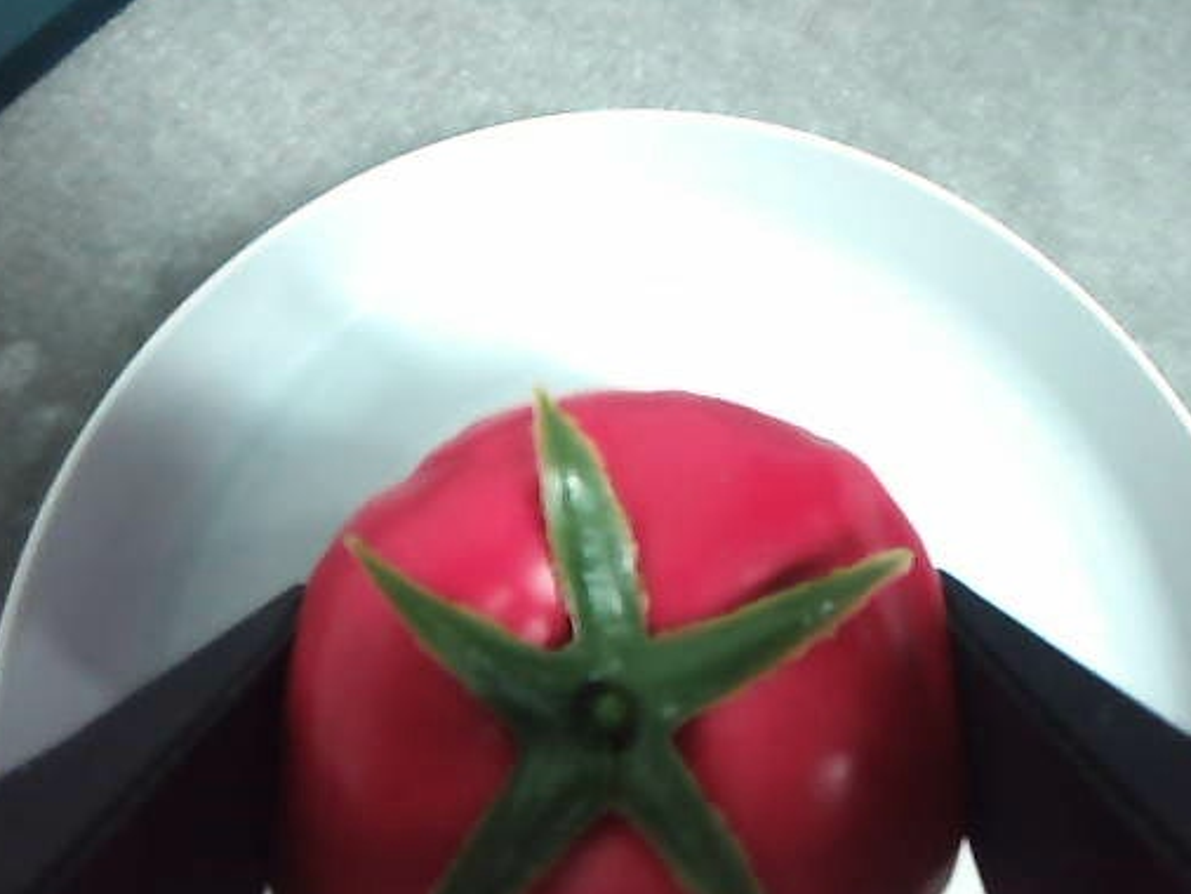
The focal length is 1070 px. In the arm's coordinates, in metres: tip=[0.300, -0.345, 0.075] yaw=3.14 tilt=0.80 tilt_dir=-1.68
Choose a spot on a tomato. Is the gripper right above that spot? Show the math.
Tomato: at (622, 730)
Where the gripper would land: (633, 608)
Error right in the image ≈ -0.002 m
Error up in the image ≈ -0.015 m
Image right, in the arm's axes = (cos(yaw), sin(yaw)) = (cos(3.14), sin(3.14)) = (-1.000, 0.002)
Image up, in the arm's axes = (-sin(yaw), cos(yaw)) = (-0.002, -1.000)
Move = error right * image right + error up * image up = -0.002 * (-1.000, 0.002) + (-0.015) * (-0.002, -1.000) = (0.002, 0.015) m
New position = tip + move = (0.300, -0.345) + (0.002, 0.015) = (0.302, -0.330) m
Distance to move = sqrt(0.002^2 + 0.015^2) = 0.015 m
Lined up (within 0.02 m)? 0.015 < 0.02, so yes
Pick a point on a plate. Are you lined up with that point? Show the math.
Plate: at (796, 259)
Where the gripper would land: (633, 608)
Error right in the image ≈ 0.035 m
Error up in the image ≈ 0.071 m
Image right, in the arm's axes = (cos(yaw), sin(yaw)) = (cos(3.14), sin(3.14)) = (-1.000, 0.002)
Image up, in the arm's axes = (-sin(yaw), cos(yaw)) = (-0.002, -1.000)
Move = error right * image right + error up * image up = 0.035 * (-1.000, 0.002) + 0.071 * (-0.002, -1.000) = (-0.035, -0.071) m
New position = tip + move = (0.300, -0.345) + (-0.035, -0.071) = (0.265, -0.416) m
Distance to move = sqrt((-0.035)^2 + (-0.071)^2) = 0.079 m
Lined up (within 0.02 m)? 0.079 >= 0.02, so no
